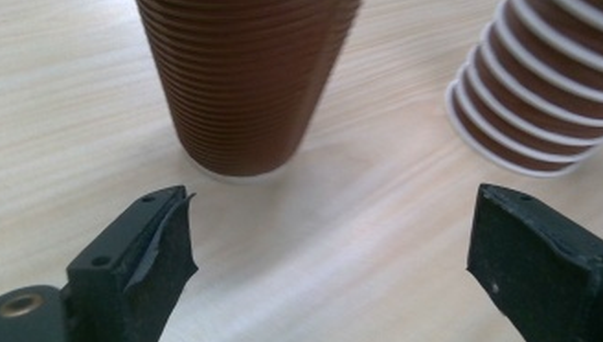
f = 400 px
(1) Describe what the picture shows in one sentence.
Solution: Two brown ridged cups, one with pale stripes, stand on a light wood-grain surface beyond the two dark jaws of a gripper.
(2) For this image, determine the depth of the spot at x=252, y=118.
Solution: 15.6 centimeters
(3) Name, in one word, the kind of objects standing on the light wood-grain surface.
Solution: Cups
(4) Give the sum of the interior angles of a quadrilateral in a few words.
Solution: 360 degrees
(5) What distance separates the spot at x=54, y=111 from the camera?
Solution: 20.3 centimeters
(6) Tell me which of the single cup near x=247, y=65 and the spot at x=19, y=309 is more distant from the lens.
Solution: The single cup near x=247, y=65
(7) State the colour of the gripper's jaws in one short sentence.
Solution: The gripper's jaws are black.
